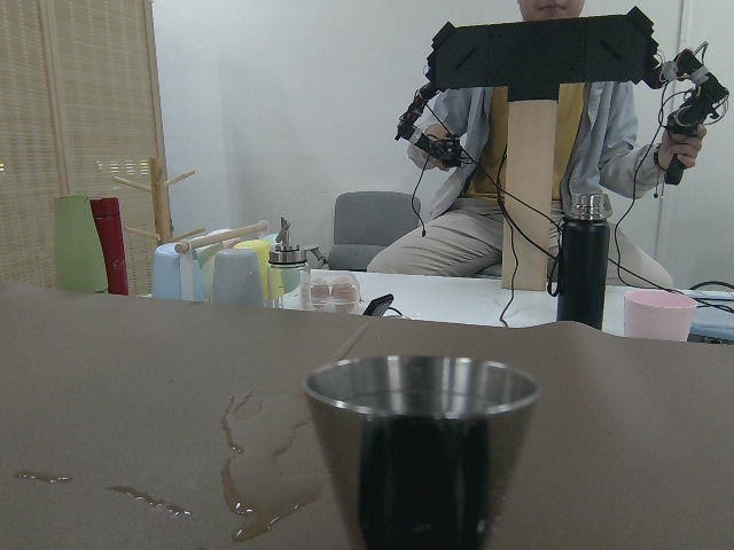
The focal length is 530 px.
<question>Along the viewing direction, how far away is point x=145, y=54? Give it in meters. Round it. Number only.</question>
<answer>1.80</answer>
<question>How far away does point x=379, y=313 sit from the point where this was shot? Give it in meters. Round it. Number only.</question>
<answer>0.88</answer>
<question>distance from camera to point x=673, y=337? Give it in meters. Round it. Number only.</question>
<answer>0.59</answer>
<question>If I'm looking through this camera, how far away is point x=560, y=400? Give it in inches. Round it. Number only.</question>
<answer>16</answer>
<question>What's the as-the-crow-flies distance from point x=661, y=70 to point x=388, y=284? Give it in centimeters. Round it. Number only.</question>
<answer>69</answer>
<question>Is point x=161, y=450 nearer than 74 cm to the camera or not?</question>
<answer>yep</answer>
